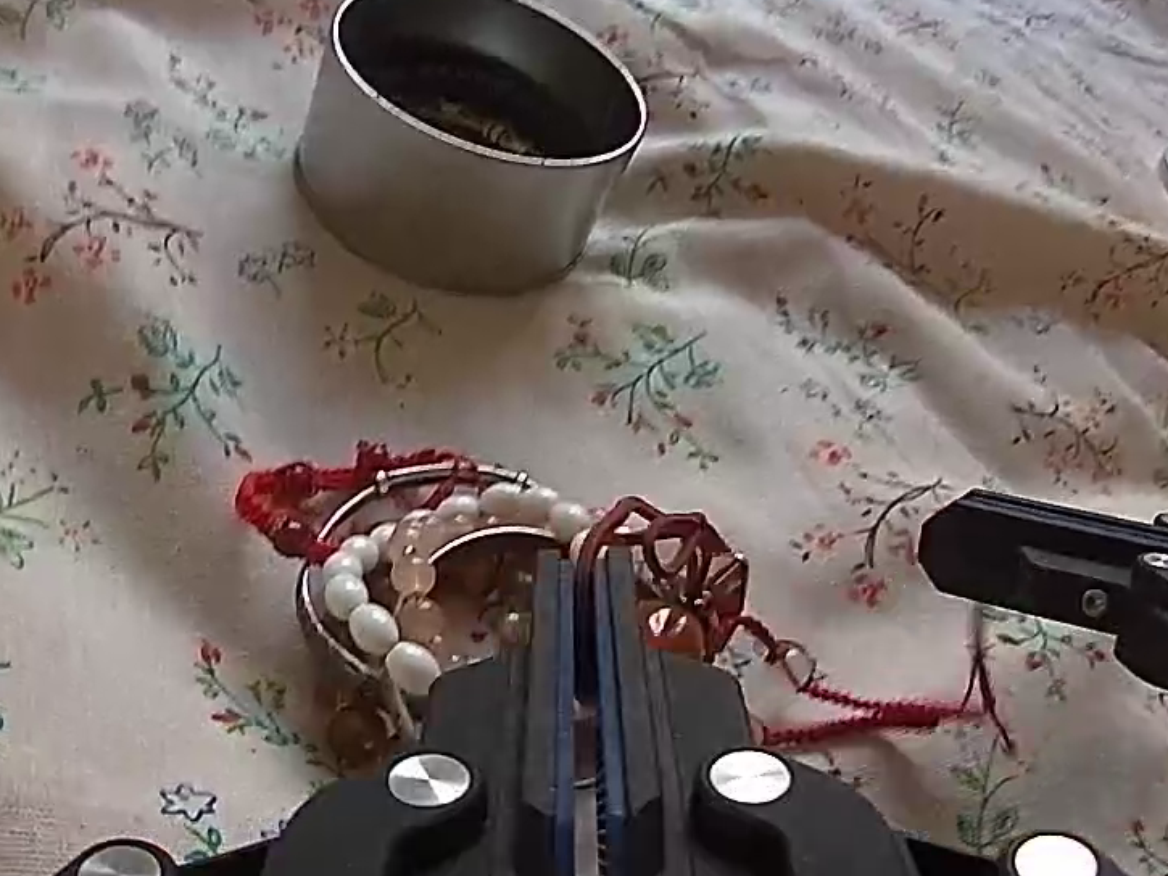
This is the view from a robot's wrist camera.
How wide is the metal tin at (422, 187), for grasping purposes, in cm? 8.8 centimetres.
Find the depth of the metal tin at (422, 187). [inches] 10.4 inches.
